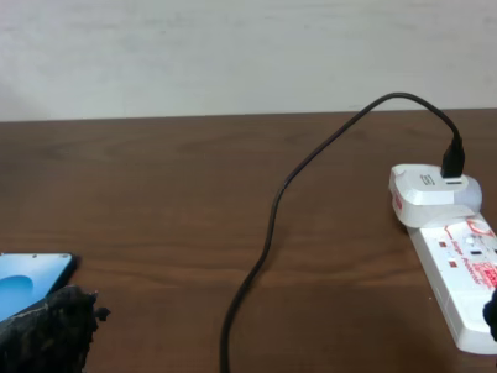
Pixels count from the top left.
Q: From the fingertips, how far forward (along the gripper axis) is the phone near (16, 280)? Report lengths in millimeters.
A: 184 mm.
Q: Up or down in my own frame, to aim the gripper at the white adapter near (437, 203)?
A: Down.
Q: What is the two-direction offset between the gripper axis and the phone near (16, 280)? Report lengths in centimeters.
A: 21.6 cm left, 14.3 cm down.
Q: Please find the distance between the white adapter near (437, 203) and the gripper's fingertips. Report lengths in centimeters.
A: 26.3 cm.
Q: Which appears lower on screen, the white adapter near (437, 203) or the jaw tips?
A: The jaw tips.
